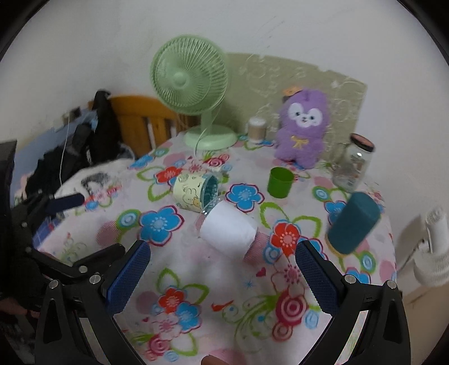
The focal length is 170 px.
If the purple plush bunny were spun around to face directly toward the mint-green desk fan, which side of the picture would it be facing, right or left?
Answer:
Left
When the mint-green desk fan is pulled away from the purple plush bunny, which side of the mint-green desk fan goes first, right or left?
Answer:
Left
